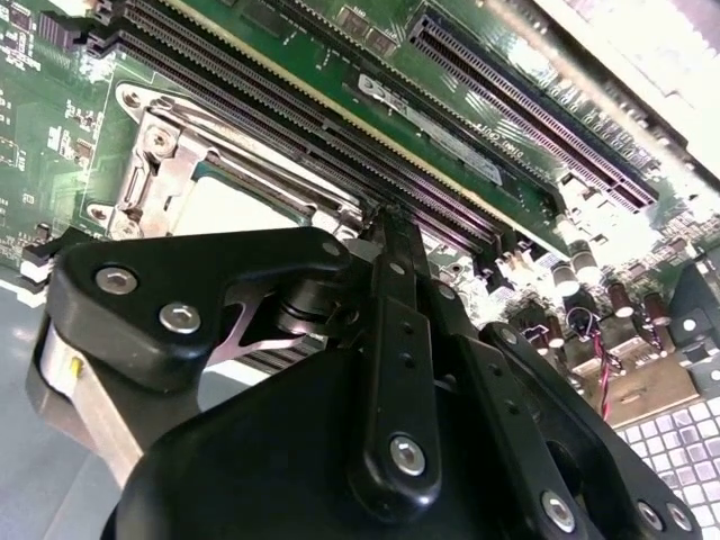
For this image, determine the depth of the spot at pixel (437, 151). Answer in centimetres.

11.3

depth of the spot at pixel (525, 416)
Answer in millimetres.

84

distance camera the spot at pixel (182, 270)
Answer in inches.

3.4

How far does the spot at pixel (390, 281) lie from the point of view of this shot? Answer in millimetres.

114

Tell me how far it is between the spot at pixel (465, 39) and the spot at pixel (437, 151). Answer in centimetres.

2.8

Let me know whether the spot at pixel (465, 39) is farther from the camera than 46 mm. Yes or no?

yes

